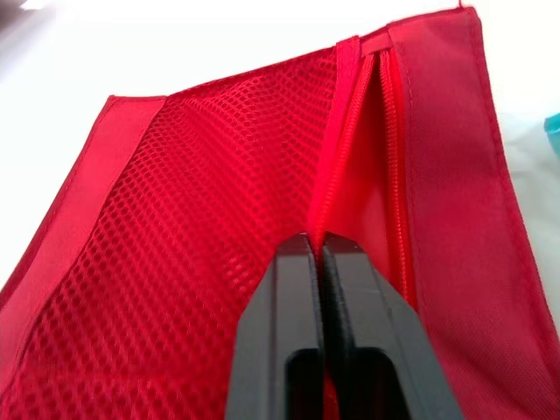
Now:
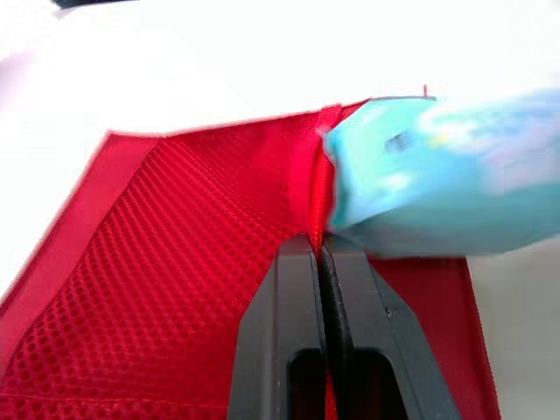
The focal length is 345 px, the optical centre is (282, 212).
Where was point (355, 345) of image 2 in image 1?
on the gripper
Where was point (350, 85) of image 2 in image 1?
[515, 13]
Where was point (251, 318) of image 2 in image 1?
on the gripper
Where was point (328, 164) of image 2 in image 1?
moved
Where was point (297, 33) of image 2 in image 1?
out of view
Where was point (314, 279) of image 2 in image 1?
on the gripper
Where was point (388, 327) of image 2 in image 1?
on the gripper
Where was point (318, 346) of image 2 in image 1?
on the gripper
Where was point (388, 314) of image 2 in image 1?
on the gripper
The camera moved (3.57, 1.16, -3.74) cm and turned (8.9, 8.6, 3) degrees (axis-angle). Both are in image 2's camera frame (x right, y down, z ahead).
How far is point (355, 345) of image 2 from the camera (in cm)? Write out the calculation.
In image 1: it moves with the camera, so can't triangulate
Depth: about 5.8 cm
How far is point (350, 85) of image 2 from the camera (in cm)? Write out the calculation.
In image 1: (515, 13)
Lens distortion: small
Without the rotation = (515, 13) rotated by (-8.9, -8.6, -3) degrees = (426, 82)
Disparity in x = 426 - 350 = 76 px
Pixels from centre = 426 - 282 = 144 px
Depth = (focal length * move right - pixels from centre * move ahead) / disparity = (345 * 3.57 - 144 * (-3.74)) / 76 = (1231.65 - (-538.56)) / 76 = 1770.21 / 76 = 23.3 cm
